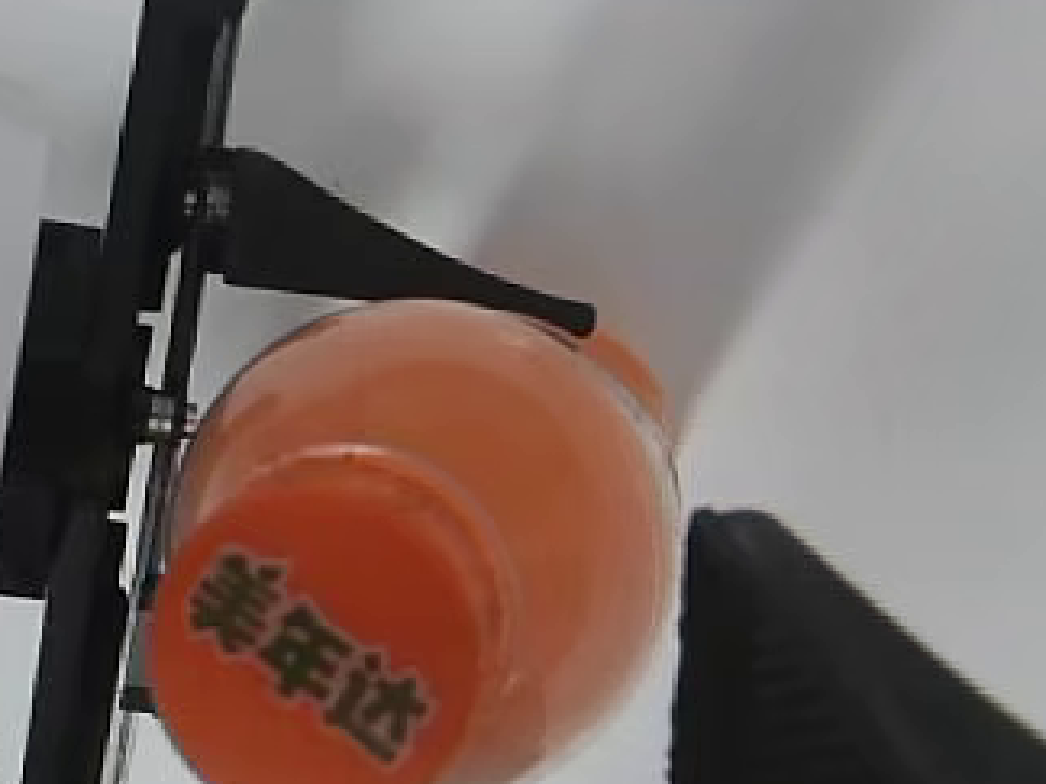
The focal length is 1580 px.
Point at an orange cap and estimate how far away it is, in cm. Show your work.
Position in the image: (321, 650)
Edges: (176, 558), (477, 708)
Apparent span = √((477 - 176)² + (708 - 558)²) = 336 px
True span ≈ 2.8 cm
Distance = focal length × true span / apparent span = 1580 × 2.8 / 336 = 13.2 cm
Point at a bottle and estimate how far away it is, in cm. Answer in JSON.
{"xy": [427, 514], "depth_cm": 13.3}
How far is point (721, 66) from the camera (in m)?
0.355
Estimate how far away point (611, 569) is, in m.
0.173
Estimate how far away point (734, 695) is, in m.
0.105
